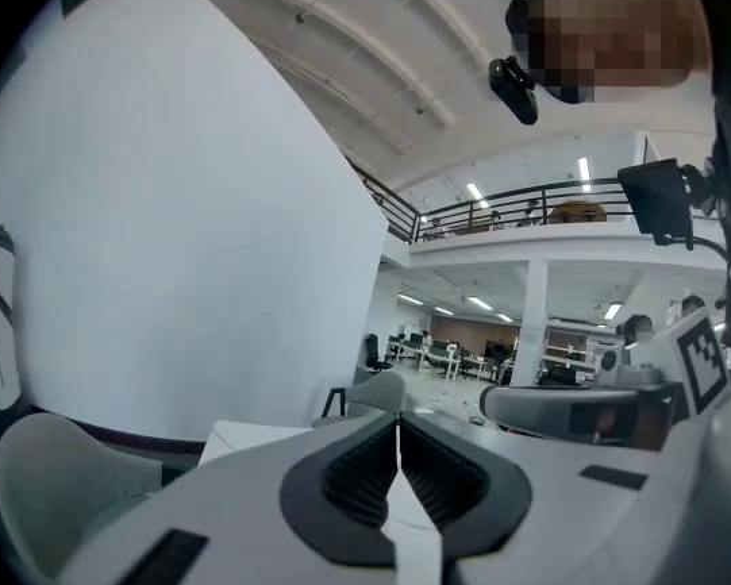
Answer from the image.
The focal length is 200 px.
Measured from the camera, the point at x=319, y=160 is 1.40 metres away.
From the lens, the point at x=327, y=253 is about 1.46 metres away.
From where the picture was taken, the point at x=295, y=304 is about 1.33 metres away.
